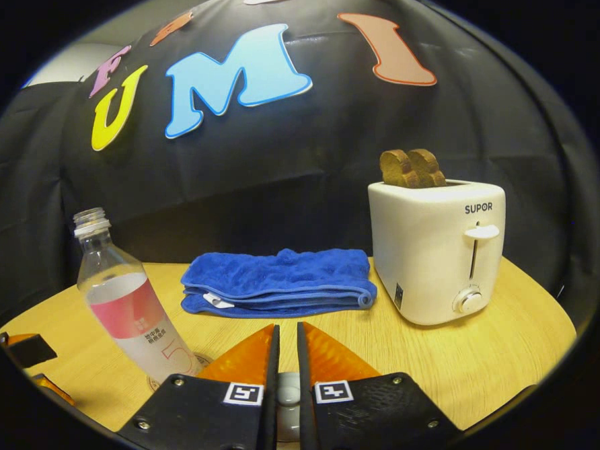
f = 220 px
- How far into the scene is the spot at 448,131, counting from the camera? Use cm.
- It's 31.9cm away.
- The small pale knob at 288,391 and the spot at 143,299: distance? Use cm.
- Estimated: 11.1cm.
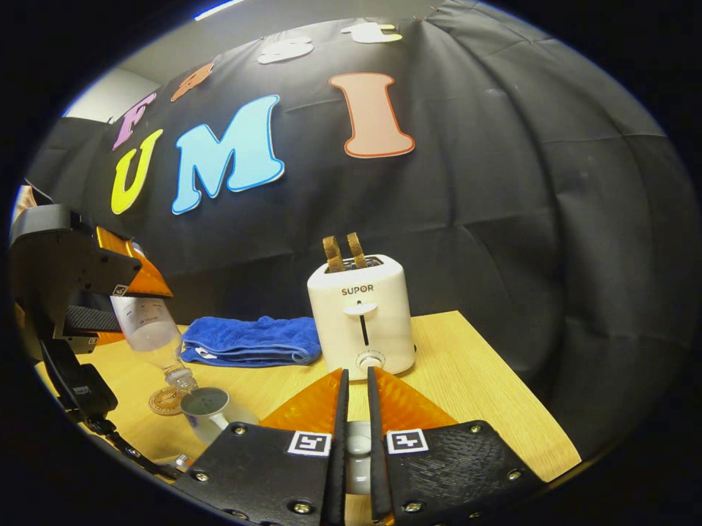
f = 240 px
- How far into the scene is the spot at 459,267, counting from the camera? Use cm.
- It's 46.6cm away.
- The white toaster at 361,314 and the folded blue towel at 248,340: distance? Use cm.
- Estimated: 27.1cm.
